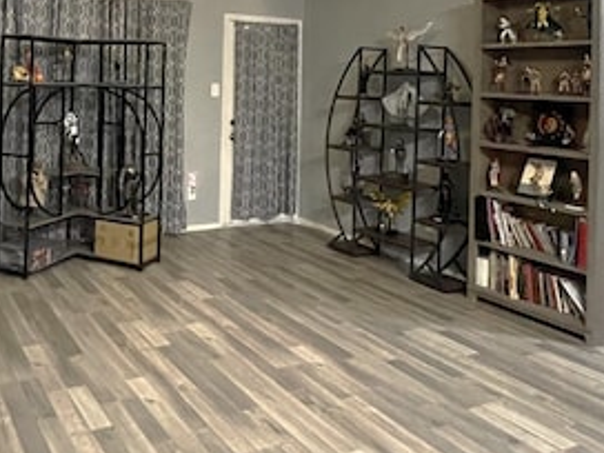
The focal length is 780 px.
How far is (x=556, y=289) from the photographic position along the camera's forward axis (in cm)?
488

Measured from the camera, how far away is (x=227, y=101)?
7.37 m

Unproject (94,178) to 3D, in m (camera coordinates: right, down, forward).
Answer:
(-1.71, -0.39, 6.29)

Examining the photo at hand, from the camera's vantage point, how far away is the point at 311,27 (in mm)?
7607

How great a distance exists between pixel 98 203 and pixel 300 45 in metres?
2.66

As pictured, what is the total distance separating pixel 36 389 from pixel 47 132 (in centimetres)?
318

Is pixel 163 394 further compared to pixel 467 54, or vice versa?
pixel 467 54

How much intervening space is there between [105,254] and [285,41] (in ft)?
9.78

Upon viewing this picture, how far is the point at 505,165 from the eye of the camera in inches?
213

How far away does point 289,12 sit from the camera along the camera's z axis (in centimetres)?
764

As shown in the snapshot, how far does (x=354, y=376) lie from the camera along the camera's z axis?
387 cm

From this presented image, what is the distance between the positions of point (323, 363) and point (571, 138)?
2091mm

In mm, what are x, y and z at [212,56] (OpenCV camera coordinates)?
(-844, -1580, 7220)

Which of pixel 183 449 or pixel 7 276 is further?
pixel 7 276

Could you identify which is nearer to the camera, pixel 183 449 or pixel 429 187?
pixel 183 449

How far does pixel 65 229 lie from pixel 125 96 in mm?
1233

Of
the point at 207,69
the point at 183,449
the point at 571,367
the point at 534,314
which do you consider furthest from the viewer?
the point at 207,69

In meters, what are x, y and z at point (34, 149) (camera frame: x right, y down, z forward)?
(-2.10, -0.60, 5.94)

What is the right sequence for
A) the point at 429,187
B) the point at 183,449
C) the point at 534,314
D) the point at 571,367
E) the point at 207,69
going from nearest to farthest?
the point at 183,449 → the point at 571,367 → the point at 534,314 → the point at 429,187 → the point at 207,69

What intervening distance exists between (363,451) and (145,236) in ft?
10.6

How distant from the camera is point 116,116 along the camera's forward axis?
6512 millimetres

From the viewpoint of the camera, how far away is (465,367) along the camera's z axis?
13.5 feet

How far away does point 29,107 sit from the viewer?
559 centimetres
